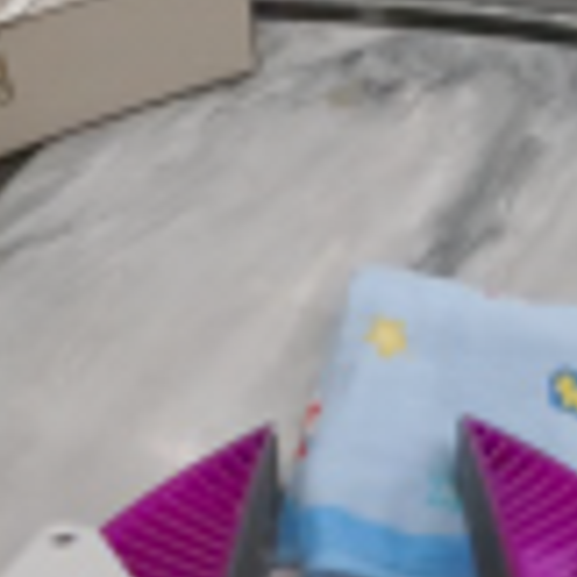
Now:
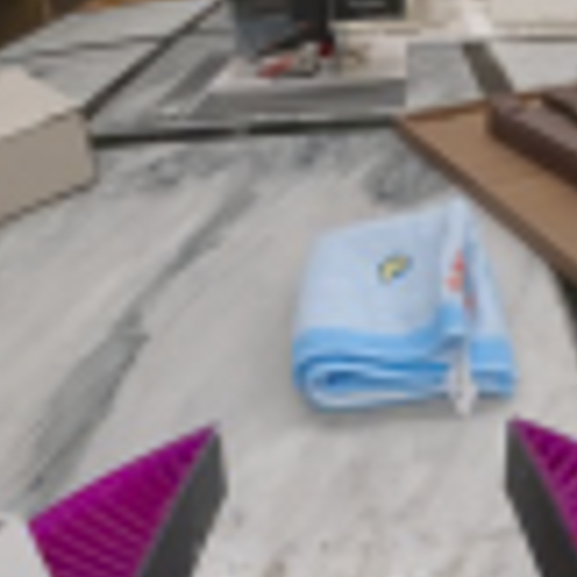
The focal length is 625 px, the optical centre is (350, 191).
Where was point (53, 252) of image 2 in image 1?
[185, 203]
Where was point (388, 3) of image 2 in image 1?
out of view
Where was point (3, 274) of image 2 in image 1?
[90, 235]
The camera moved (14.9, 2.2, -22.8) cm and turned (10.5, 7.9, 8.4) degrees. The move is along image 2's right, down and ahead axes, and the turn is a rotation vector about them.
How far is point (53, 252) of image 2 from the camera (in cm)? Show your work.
Same point in image 1: (185, 203)
Lens distortion: too large to triangulate
Depth ≈ 52.1 cm
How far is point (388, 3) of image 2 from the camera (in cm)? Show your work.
Same point in image 1: out of view, so can't triangulate
Depth ≈ 80.0 cm
